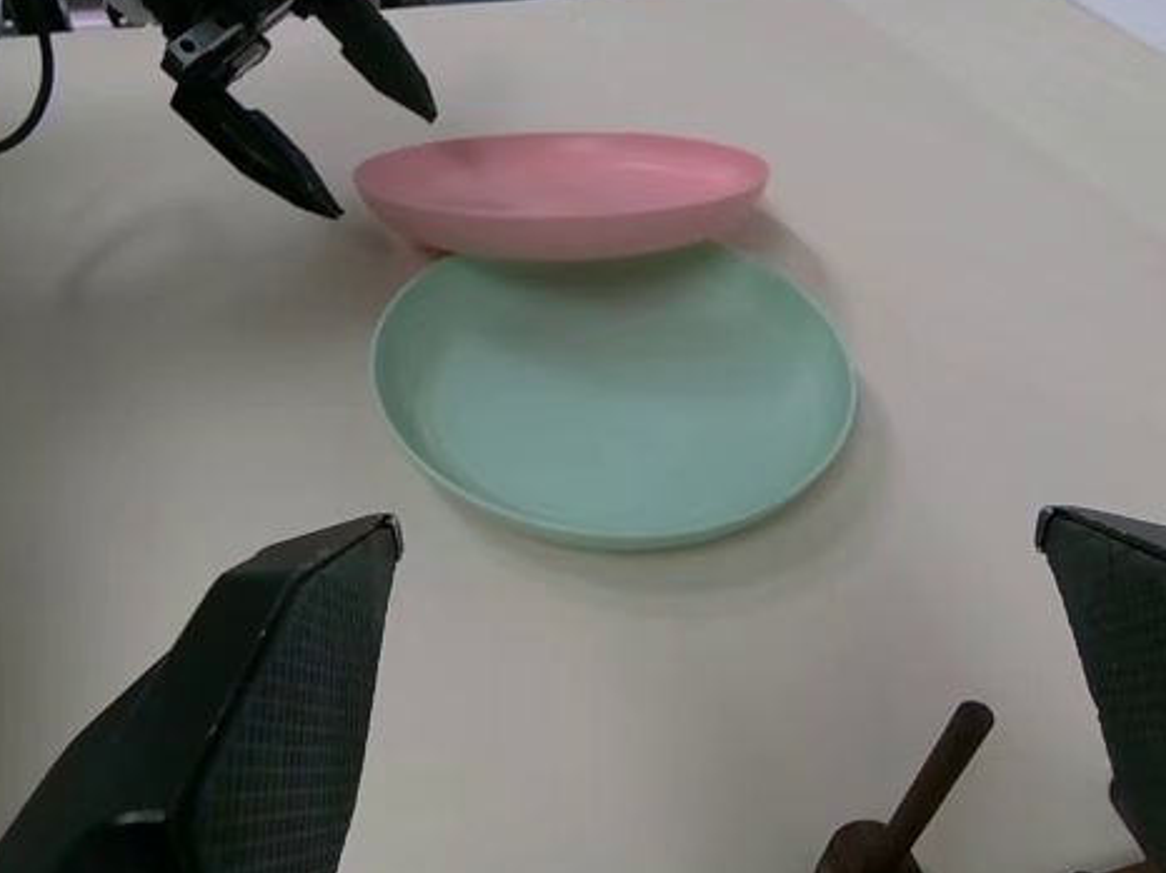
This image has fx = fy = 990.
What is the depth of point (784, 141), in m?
0.554
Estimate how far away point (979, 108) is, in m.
0.602
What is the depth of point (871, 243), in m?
0.486
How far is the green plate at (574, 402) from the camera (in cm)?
38.3
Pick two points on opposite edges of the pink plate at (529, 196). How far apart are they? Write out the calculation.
Physical size ≈ 17.1 cm
Endpoints: (364, 196), (756, 196)
Apparent size = 756 - 364 = 392 px
